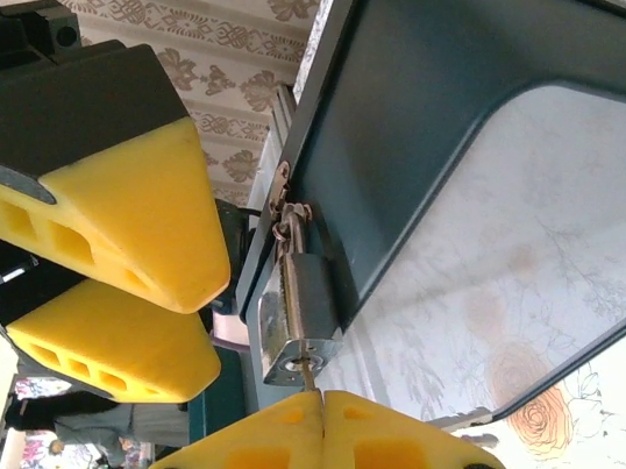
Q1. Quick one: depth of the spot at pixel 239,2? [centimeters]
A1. 59.6 cm

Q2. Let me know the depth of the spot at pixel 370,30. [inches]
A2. 4.4 in

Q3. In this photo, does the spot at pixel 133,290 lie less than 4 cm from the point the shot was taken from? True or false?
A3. False

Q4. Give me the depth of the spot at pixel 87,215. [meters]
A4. 0.087 m

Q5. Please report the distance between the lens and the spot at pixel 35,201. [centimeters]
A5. 9.1 cm

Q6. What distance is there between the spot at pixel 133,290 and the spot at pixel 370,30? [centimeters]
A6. 8.3 cm

